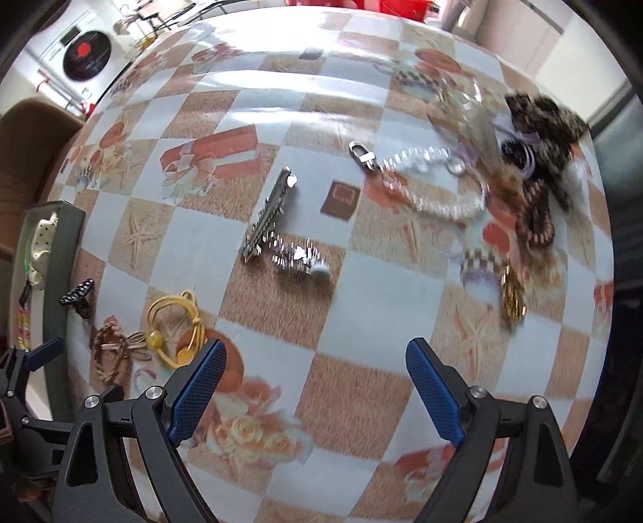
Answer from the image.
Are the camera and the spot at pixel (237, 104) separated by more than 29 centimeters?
no
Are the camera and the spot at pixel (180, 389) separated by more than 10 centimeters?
no
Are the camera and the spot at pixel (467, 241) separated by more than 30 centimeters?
no
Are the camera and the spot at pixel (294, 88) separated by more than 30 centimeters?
no
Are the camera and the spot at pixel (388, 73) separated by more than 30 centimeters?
no
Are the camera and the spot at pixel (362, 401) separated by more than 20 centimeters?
no
